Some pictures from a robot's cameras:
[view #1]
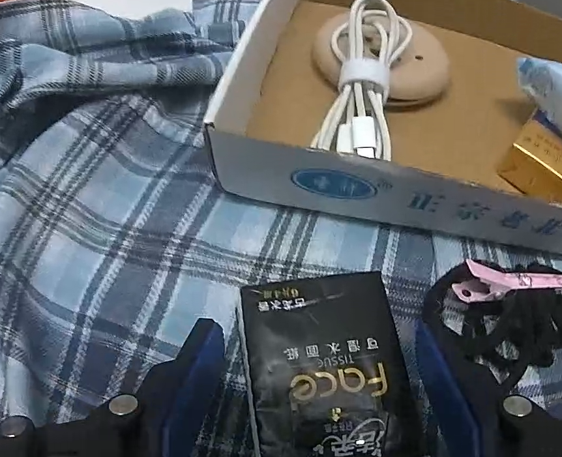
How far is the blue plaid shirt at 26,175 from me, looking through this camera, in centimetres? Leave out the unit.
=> 14.7
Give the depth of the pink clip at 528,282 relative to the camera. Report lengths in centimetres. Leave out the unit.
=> 12.6
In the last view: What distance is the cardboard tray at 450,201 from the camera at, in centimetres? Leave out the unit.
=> 13.7
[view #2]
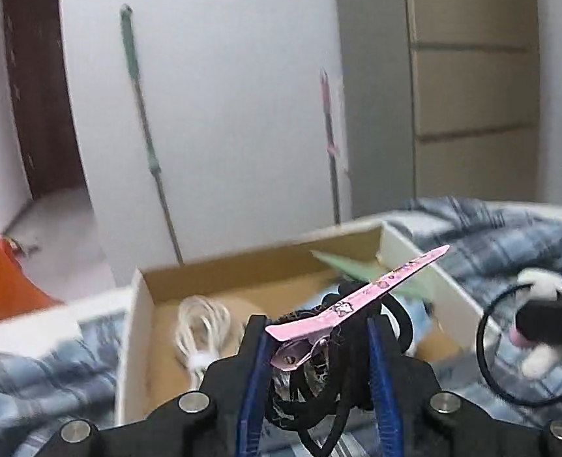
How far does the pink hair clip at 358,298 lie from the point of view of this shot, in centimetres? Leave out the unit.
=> 13.0
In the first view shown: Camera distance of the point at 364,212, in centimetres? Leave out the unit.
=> 15.6
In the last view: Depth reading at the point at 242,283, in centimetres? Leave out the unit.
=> 37.3
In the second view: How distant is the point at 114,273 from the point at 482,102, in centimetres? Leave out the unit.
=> 137.1
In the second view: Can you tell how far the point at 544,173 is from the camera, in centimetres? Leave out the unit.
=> 136.6
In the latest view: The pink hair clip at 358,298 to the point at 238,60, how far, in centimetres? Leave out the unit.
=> 129.0
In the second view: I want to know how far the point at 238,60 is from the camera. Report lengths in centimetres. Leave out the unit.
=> 126.5
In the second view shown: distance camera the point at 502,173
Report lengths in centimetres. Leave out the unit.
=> 113.0
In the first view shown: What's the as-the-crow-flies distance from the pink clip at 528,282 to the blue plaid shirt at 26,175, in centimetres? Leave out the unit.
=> 20.7
